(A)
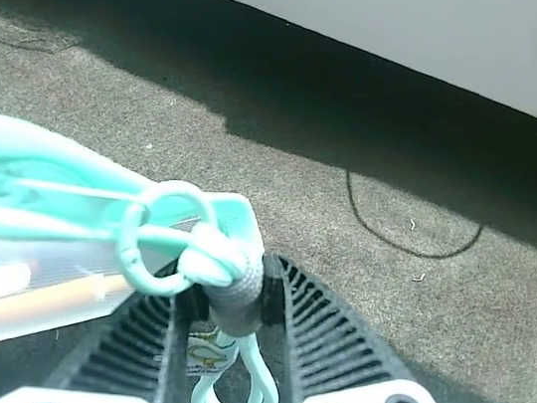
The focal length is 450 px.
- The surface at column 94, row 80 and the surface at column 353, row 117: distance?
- 0.202 m
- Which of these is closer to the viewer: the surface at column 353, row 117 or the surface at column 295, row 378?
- The surface at column 295, row 378
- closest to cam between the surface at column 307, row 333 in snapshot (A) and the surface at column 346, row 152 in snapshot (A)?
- The surface at column 307, row 333 in snapshot (A)
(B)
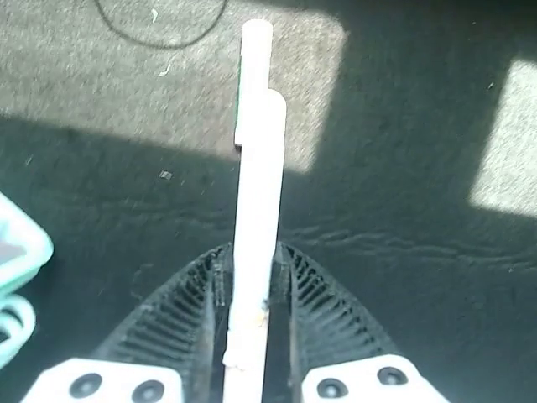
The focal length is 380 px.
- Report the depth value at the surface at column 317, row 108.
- 0.291 m
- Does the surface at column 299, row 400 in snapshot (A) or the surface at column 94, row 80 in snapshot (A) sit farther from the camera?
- The surface at column 94, row 80 in snapshot (A)
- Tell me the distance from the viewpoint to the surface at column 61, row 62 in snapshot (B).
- 0.273 m
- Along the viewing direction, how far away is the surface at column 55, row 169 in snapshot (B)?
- 0.271 m
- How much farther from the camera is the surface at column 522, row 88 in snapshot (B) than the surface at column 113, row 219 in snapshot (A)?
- 0.204 m
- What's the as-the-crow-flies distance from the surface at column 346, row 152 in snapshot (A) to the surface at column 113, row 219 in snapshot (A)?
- 0.245 m
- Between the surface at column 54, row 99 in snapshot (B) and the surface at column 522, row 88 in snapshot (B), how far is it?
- 0.362 m
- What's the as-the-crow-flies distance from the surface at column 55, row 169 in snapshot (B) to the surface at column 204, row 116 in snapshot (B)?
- 0.112 m
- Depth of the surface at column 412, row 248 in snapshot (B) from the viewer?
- 0.298 m
